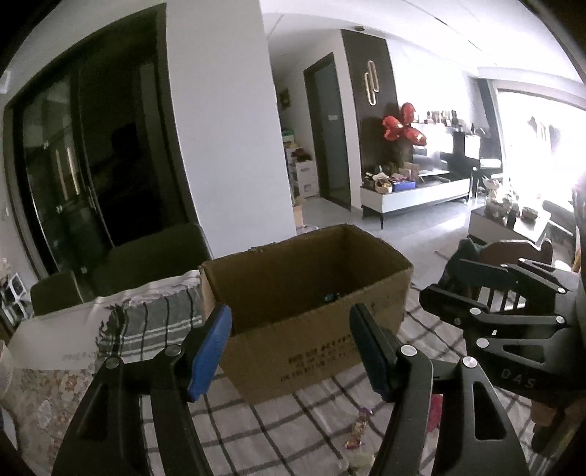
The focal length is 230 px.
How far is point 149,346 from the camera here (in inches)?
13.71

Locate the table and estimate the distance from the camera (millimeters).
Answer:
(275, 421), 222 millimeters

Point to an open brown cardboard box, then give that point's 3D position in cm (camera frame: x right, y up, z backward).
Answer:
(307, 293), at (2.9, -7.4, -37.1)

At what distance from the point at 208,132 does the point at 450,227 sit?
2.513 metres

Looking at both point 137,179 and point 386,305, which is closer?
point 386,305

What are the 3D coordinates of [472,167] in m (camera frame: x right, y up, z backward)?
(2.772, 1.247, -2.422)

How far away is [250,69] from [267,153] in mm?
553

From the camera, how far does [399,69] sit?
1877mm

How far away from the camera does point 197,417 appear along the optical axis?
226 millimetres

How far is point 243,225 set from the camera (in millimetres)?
1375

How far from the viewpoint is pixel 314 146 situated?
3.215 meters

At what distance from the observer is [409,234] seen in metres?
2.062

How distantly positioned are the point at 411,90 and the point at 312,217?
2.203m

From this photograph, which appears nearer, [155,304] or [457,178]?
[155,304]

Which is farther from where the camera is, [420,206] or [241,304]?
[420,206]

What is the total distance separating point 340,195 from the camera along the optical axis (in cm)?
307.6

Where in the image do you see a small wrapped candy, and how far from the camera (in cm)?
[357,430], 18.3 cm

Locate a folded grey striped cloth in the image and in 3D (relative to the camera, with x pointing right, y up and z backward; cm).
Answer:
[146, 322], at (-32.2, -16.3, -41.1)

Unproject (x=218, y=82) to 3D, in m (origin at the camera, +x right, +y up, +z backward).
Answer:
(-0.403, 0.931, -0.963)

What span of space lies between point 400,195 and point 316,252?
2.179m

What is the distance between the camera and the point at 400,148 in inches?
86.40
